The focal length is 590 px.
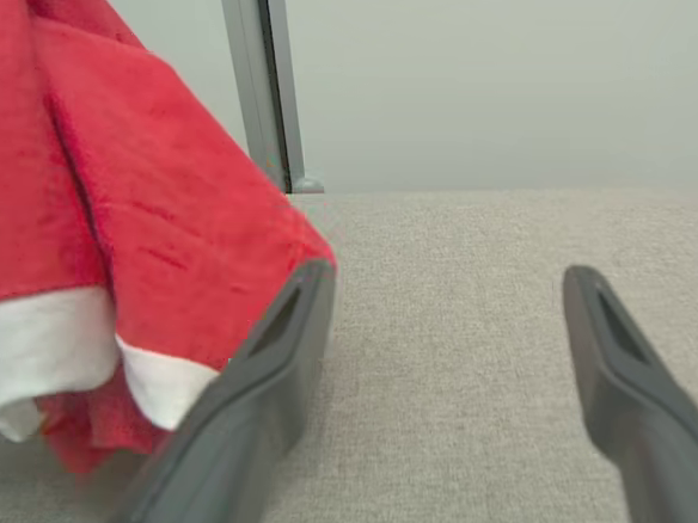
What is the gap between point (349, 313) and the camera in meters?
0.31

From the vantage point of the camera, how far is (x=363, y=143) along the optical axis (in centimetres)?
71.5

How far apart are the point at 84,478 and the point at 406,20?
547mm

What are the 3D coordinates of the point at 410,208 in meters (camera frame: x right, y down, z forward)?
(0.045, -0.039, 0.421)

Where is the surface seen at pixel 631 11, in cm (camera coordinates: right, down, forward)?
(30.6, -27.6, 58.8)

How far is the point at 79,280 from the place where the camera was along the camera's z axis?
0.562 feet

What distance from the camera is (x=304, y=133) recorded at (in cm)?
71.8

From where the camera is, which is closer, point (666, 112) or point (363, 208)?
point (363, 208)

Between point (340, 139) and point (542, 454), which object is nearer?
point (542, 454)

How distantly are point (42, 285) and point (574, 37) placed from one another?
60.9cm

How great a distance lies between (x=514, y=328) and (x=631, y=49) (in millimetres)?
482

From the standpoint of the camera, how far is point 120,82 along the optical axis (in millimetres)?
193

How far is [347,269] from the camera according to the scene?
1.131ft

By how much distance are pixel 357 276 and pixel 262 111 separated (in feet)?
1.41

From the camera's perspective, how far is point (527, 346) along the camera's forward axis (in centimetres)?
27.6

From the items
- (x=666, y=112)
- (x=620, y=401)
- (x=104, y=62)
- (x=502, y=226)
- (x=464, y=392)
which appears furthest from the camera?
(x=666, y=112)

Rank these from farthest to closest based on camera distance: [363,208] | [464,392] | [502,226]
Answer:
[363,208], [502,226], [464,392]

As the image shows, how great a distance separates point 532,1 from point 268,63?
30.6cm

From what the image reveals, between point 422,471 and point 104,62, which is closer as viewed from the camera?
point 104,62

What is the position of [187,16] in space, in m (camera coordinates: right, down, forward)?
(-0.171, -0.265, 0.660)

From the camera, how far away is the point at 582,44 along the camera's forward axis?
0.61 metres

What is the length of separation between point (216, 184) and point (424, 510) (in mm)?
136

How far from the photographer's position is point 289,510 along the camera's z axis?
21.8cm
